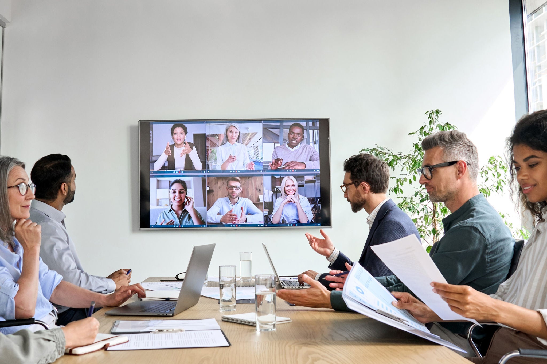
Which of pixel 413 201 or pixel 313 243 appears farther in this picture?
pixel 413 201

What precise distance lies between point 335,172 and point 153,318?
265 centimetres

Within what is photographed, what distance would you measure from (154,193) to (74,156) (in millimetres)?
784

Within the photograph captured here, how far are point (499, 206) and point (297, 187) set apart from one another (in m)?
1.78

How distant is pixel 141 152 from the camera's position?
12.9ft

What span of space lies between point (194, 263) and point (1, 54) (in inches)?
136

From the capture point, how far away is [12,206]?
67.6 inches

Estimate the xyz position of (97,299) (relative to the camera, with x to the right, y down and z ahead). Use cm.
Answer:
(-74, 49, 190)

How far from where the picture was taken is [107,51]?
4043 millimetres

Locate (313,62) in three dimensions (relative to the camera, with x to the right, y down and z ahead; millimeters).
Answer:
(359, -1067, 4043)

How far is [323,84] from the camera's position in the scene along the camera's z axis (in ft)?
13.2

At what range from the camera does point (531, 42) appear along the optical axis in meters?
4.04

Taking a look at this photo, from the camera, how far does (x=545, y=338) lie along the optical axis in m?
1.26

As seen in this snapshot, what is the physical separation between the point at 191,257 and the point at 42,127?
9.98ft

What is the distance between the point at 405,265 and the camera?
1280 millimetres

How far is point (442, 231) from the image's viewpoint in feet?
12.6

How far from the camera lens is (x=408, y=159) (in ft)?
12.5

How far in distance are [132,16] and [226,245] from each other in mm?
2199

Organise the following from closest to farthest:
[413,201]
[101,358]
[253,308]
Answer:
1. [101,358]
2. [253,308]
3. [413,201]

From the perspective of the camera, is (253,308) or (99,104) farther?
(99,104)

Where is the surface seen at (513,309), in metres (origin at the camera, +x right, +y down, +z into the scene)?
(0.66, 0.35, 1.25)

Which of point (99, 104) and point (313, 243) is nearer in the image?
point (313, 243)

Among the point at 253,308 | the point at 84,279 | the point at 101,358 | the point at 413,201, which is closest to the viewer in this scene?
the point at 101,358
